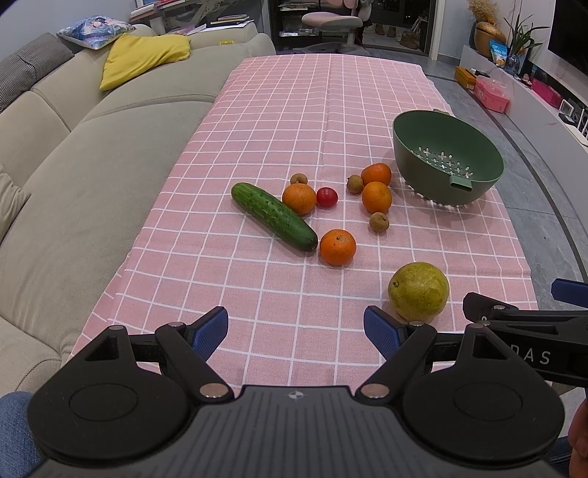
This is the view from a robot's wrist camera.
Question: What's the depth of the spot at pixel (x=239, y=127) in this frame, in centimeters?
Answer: Roughly 53.8 centimeters.

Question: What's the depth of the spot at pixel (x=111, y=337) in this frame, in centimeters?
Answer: Roughly 7.7 centimeters.

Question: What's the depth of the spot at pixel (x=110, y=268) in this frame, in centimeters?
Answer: Roughly 36.5 centimeters.

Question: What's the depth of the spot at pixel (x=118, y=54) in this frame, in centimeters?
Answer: Roughly 84.5 centimeters.

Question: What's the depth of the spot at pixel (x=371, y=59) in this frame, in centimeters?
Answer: Roughly 82.6 centimeters.

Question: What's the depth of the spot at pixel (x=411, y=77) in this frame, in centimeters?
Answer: Roughly 72.1 centimeters.

